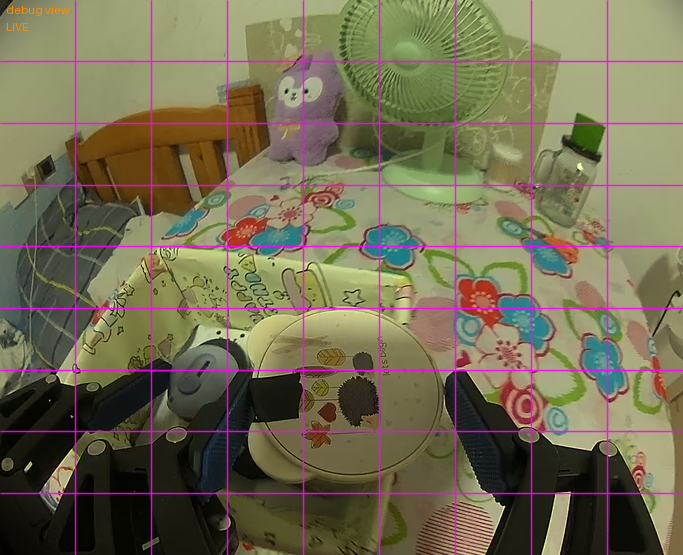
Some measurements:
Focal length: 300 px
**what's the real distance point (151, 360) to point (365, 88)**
376 millimeters

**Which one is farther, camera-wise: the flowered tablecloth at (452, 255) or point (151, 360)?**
the flowered tablecloth at (452, 255)

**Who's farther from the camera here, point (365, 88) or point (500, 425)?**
point (365, 88)

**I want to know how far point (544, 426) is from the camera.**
186 millimeters

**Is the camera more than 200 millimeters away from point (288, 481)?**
no

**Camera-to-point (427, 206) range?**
412 millimeters

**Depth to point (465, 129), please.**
480 millimeters

